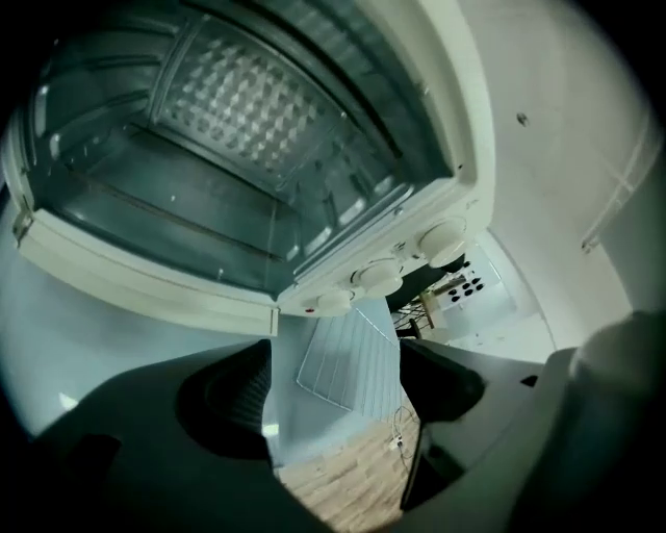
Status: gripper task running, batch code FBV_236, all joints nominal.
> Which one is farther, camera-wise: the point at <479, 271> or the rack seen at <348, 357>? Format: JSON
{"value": "point at <479, 271>"}
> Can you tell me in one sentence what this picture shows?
A wide-angle view from a gripper shows a small white toaster oven with its interior visible, a wire rack between the gripper's dark fingertips, and a patch of wood-look flooring beyond.
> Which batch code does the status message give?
FBV_236
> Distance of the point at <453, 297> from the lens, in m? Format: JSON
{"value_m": 3.656}
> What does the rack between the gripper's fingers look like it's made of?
Metal wire
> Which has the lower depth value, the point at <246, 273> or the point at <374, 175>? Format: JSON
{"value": "point at <374, 175>"}
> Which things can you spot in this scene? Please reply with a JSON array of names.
["toaster oven", "control knobs", "wire rack", "gripper fingers", "wood-look floor", "cable"]
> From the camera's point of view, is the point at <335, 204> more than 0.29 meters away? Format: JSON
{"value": false}
